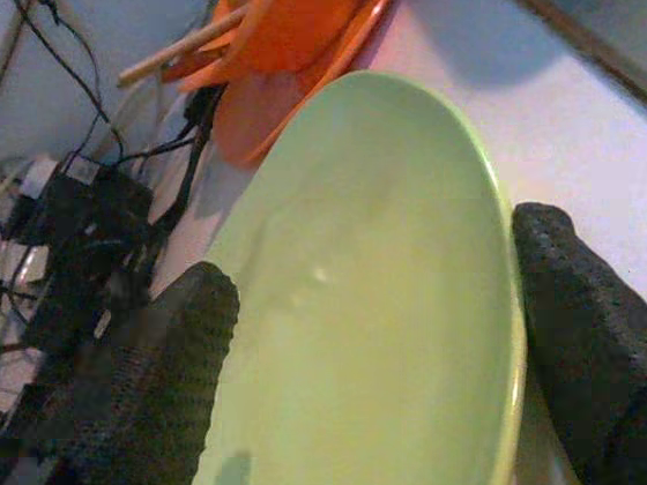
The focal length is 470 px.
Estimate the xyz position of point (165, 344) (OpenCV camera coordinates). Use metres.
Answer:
(-0.024, 0.016, 0.071)

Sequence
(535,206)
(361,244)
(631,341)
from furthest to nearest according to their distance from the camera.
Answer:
(361,244) → (535,206) → (631,341)

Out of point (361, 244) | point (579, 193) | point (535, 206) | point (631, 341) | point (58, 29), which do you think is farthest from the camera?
point (58, 29)

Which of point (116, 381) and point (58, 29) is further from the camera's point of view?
point (58, 29)

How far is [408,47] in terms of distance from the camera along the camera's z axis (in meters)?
0.22

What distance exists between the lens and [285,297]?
0.617 ft

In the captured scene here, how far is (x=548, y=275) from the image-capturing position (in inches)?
3.05

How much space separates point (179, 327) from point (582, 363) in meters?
0.06

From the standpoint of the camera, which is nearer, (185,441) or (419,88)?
(185,441)

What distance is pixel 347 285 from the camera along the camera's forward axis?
0.532 feet

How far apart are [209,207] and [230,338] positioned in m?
0.30

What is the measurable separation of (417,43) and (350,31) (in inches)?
2.32

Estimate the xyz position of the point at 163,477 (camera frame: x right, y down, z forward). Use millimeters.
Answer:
(-24, 35, 68)

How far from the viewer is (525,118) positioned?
0.14 metres

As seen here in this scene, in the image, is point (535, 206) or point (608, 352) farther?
point (535, 206)

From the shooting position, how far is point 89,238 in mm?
487

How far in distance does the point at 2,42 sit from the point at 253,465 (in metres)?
0.54

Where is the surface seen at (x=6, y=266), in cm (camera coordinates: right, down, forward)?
(-37.3, 2.8, 55.6)

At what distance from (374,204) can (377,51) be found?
117 mm

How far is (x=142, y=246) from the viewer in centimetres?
45.5

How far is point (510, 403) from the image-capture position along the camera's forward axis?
0.07 m

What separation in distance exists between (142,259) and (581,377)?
430mm

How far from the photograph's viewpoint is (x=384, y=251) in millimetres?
150
